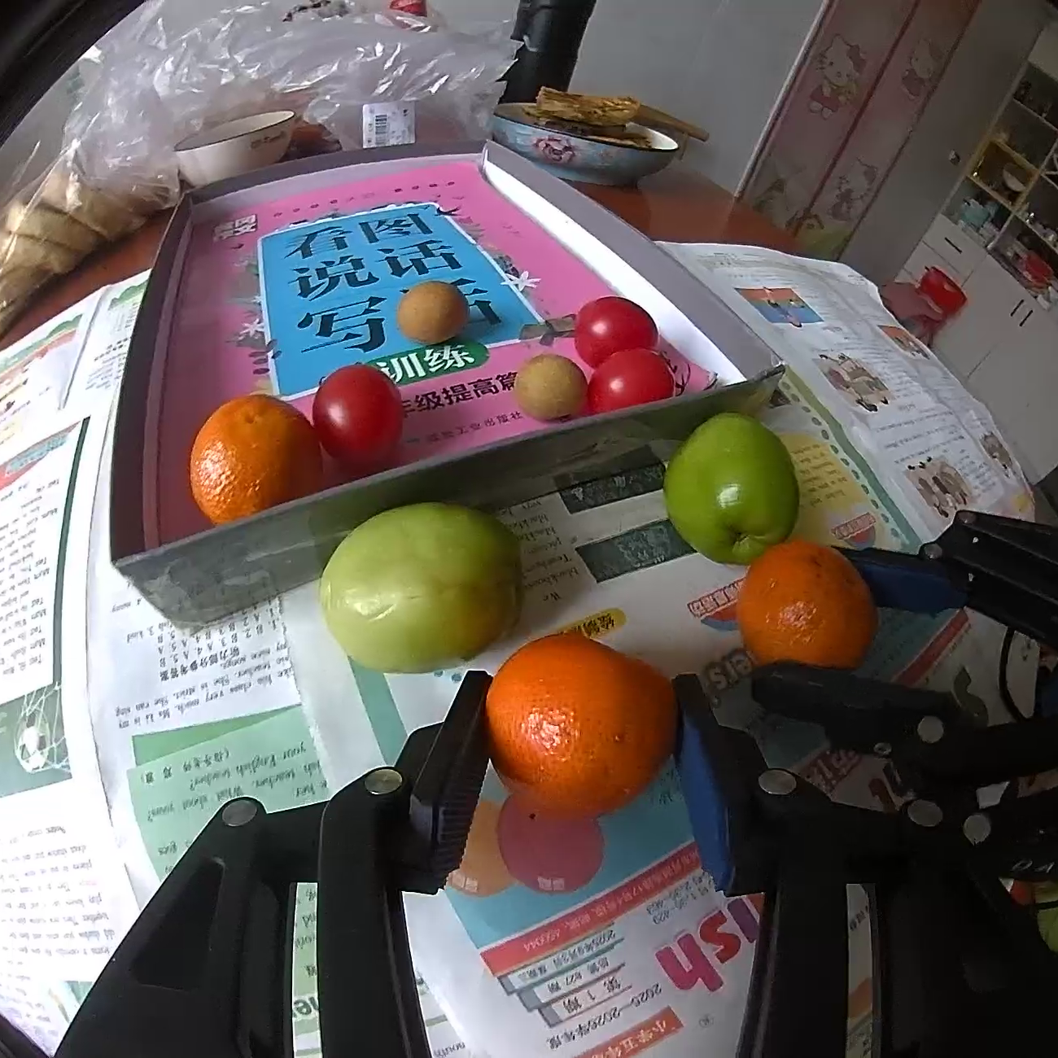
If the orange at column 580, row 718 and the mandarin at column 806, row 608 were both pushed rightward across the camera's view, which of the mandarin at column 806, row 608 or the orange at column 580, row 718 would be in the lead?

the mandarin

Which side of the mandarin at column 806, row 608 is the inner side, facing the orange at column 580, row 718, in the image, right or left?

left

